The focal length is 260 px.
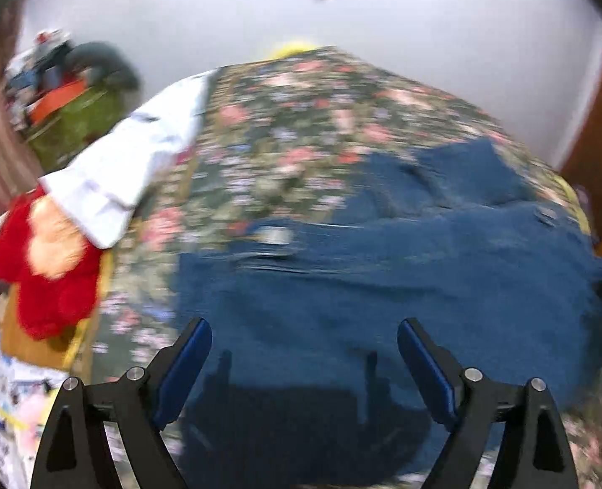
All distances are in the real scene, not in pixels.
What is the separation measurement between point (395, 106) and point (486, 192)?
0.311 meters

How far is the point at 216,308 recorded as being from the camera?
0.194 meters

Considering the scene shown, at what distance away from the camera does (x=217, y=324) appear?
0.608ft

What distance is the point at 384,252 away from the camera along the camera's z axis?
8.52 inches

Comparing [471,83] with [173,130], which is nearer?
[173,130]

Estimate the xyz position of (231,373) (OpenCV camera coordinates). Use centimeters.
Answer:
(-5.0, 9.2, 16.3)

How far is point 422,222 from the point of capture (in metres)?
0.224

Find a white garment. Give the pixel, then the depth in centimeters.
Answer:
(136, 162), 33.5 centimeters

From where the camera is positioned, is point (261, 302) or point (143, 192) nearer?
point (261, 302)

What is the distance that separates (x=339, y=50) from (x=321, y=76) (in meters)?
0.158

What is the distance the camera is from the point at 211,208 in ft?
0.867

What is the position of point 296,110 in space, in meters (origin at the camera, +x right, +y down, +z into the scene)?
(-0.007, -0.219, 0.383)

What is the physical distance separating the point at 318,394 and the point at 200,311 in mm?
111

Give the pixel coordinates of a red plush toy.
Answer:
(48,266)

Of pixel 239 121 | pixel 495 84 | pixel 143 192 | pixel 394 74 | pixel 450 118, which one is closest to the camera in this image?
pixel 143 192

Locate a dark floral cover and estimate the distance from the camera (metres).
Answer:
(295, 120), 0.378 metres

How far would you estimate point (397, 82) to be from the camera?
0.472m

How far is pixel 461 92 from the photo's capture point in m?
1.104

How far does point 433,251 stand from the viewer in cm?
21.3

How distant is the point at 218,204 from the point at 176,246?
2.55 inches
